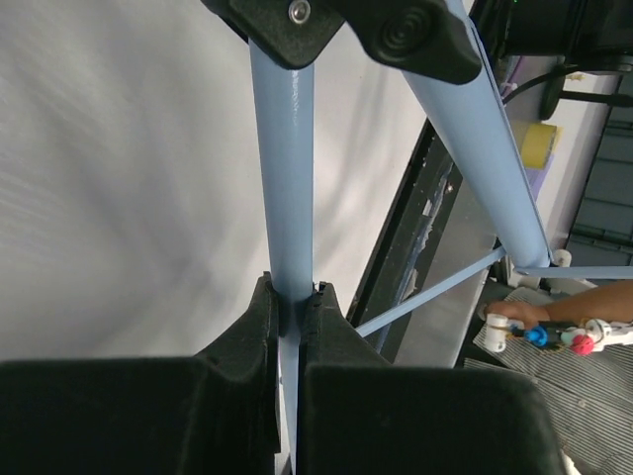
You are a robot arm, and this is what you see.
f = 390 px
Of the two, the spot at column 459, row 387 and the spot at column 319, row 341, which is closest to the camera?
the spot at column 459, row 387
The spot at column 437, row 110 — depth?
Roughly 11.8 centimeters.
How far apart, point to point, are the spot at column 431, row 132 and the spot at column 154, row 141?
They're about 27.7 centimeters apart.
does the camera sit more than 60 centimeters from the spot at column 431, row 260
no
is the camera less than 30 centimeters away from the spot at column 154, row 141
yes
